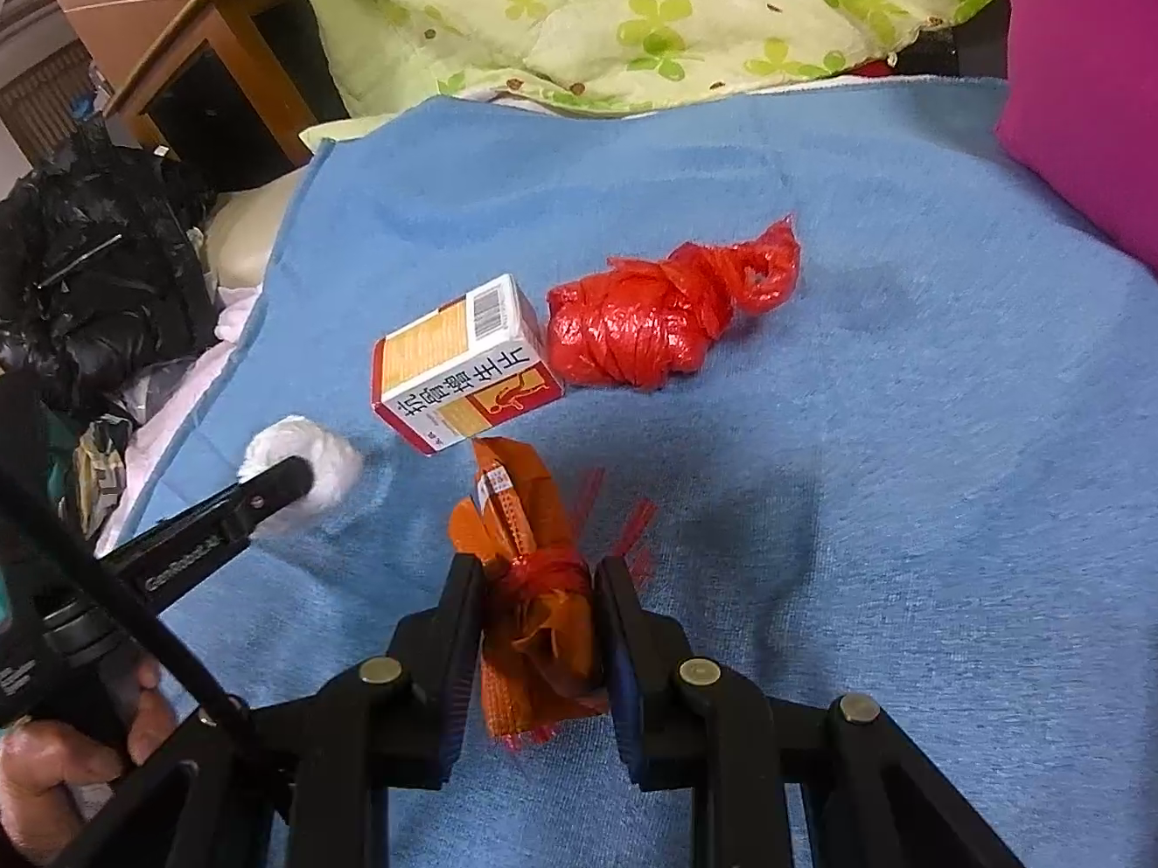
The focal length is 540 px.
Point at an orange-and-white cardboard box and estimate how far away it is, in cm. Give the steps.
Pixel: (462, 369)
Opposite edges: (372, 407), (539, 333)
Span in the image = sqrt((539 - 372)^2 + (407 - 333)^2) = 183 px
True span ≈ 8.5 cm
Distance = focal length * true span / span in the image = 540 * 8.5 / 183 = 25.1 cm
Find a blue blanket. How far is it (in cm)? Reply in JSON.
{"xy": [938, 488], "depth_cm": 14.6}
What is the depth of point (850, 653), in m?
0.132
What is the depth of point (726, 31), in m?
0.479
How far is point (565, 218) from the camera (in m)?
0.367
